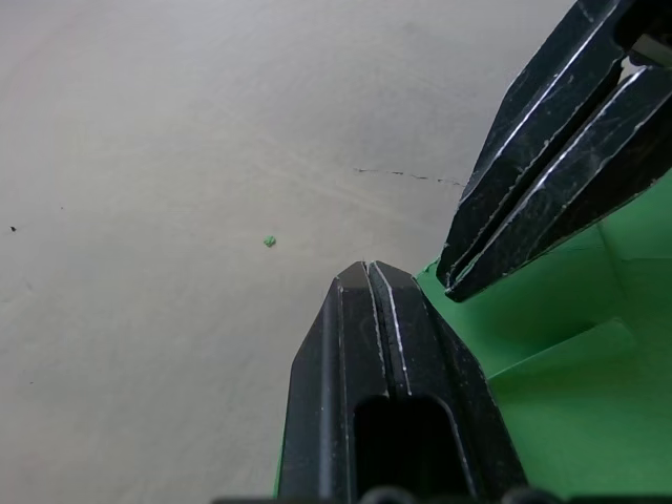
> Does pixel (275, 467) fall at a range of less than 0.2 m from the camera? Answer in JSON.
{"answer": true}
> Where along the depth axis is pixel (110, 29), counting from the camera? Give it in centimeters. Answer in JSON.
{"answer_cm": 16.5}
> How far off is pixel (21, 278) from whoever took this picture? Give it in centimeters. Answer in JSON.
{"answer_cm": 11.0}
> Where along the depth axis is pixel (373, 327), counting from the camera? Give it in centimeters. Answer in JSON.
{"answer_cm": 6.8}
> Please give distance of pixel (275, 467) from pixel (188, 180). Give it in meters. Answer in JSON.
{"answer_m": 0.084}
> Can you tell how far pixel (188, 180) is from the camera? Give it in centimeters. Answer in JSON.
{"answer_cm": 12.5}
